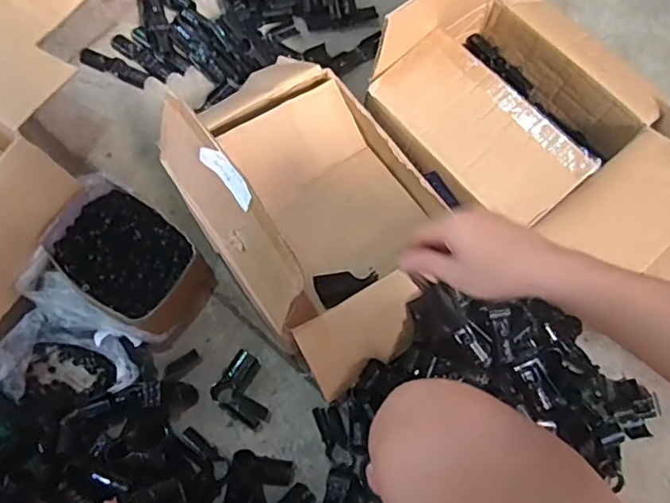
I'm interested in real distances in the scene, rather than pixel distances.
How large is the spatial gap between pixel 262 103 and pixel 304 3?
0.974 feet

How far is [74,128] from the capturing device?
0.946 m

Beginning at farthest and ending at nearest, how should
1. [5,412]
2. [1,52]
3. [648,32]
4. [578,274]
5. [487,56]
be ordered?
[648,32] > [487,56] > [1,52] > [5,412] > [578,274]

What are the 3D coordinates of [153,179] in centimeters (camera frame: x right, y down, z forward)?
(-29.5, -11.7, 92.9)

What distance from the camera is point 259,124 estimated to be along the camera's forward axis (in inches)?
31.32

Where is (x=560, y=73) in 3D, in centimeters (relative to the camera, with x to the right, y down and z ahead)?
(35.1, -27.7, 90.7)

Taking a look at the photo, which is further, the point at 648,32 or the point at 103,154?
the point at 648,32

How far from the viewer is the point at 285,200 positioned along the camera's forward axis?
0.822m

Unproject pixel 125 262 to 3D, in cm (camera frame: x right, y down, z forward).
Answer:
(-30.4, 1.5, 82.9)

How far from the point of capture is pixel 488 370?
2.514 feet

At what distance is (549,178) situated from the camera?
75.9 centimetres

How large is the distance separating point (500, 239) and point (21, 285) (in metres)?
0.648

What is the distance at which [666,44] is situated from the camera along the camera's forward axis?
42.15 inches

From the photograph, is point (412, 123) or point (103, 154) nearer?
point (412, 123)

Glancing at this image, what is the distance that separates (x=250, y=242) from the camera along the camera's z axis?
2.275ft

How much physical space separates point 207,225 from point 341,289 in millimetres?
197

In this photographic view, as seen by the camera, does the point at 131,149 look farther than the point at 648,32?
No

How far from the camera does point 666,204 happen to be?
0.784m

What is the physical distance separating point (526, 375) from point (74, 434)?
1.951 ft

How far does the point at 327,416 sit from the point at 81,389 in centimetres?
35.0

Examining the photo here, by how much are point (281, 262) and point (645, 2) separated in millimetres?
928

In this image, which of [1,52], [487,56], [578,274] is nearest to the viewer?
[578,274]

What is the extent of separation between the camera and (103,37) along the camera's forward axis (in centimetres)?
101.6
